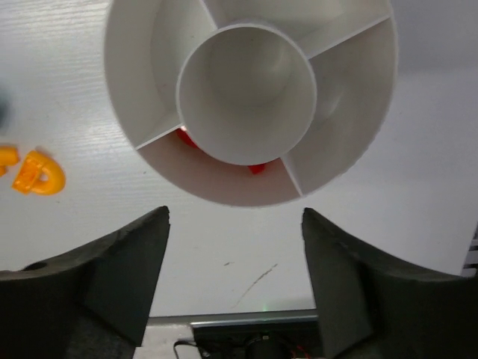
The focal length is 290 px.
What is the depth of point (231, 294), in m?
0.371
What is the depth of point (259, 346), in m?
0.376
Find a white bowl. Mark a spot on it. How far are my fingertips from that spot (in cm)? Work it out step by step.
Where the fingertips would meet: pixel (234, 214), depth ≈ 14.9 cm
White bowl: pixel (346, 37), depth ≈ 13.6 cm
Ahead = object depth - fingertip depth = 13.6 - 14.9 = -1.3 cm
Right of the fingertips ≈ 5.3 cm
Down from the fingertips ≈ -8.4 cm
Total distance = √(ahead² + right² + down²) = √((-1.3)² + 5.3² + (-8.4)²) = 10.0 cm
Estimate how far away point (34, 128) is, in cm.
26.6
